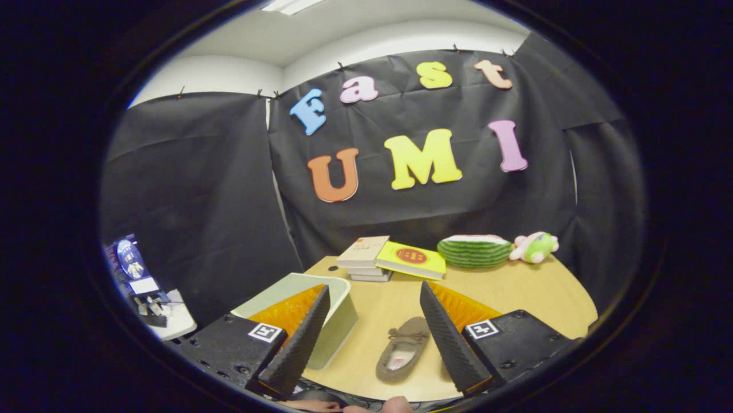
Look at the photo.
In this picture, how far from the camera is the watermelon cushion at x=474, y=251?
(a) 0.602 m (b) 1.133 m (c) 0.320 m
a
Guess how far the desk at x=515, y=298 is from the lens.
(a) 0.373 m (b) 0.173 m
a
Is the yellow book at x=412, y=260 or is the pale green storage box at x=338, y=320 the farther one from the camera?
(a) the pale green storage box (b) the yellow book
b
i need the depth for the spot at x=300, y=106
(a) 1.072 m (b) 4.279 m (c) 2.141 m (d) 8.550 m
a
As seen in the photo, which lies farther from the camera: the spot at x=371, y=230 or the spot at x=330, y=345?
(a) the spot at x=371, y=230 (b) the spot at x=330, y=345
a
